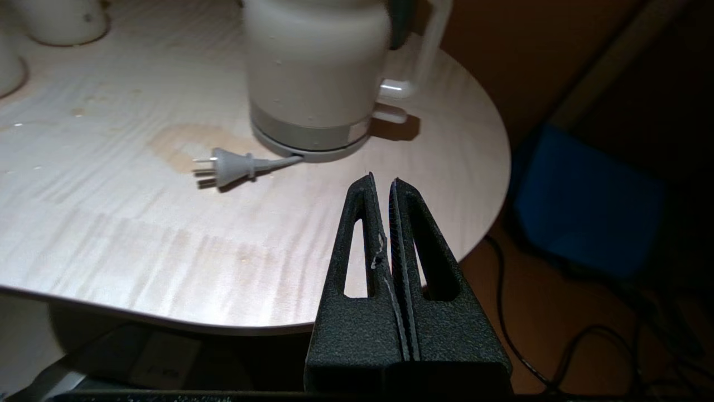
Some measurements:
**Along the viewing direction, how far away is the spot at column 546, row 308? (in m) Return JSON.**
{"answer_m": 0.656}

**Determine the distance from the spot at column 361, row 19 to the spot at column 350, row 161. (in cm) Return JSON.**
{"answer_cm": 14.9}

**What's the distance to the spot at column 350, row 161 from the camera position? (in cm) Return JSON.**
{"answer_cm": 39.3}

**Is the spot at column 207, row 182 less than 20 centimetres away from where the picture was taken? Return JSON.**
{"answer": false}

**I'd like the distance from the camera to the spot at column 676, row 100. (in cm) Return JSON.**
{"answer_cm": 64.2}

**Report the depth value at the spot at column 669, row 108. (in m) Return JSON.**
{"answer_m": 0.656}

